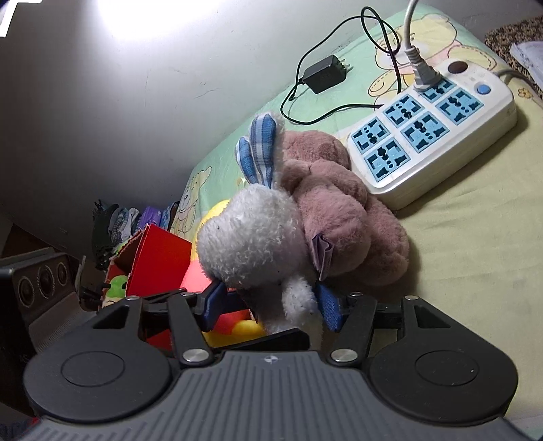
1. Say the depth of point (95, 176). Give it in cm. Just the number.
85.1
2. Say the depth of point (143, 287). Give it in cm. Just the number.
25.8
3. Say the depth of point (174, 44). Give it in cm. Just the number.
42.1
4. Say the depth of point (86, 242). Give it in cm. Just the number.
153.0
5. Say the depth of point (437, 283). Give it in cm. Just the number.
14.5
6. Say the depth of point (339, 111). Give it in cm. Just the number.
31.9
